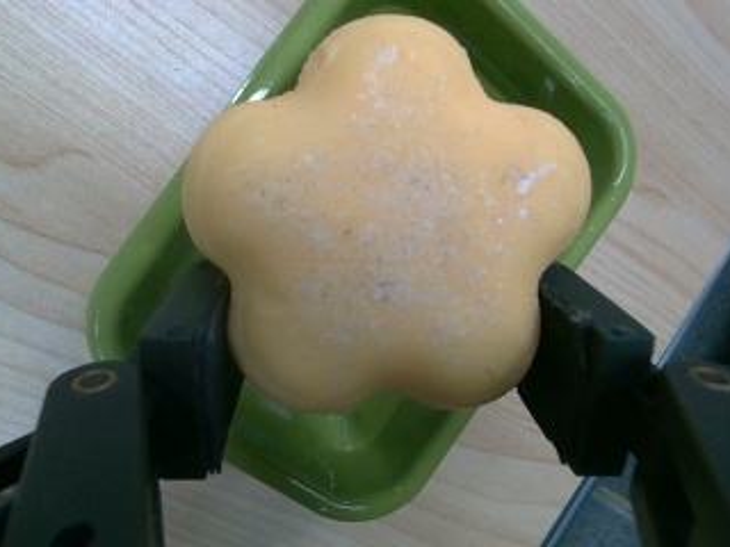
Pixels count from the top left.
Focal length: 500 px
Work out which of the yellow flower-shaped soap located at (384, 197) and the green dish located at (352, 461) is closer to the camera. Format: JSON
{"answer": "yellow flower-shaped soap"}

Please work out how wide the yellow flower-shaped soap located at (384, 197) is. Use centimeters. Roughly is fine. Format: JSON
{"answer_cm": 6}

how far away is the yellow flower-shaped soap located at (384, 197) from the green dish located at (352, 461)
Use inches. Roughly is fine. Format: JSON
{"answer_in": 4}

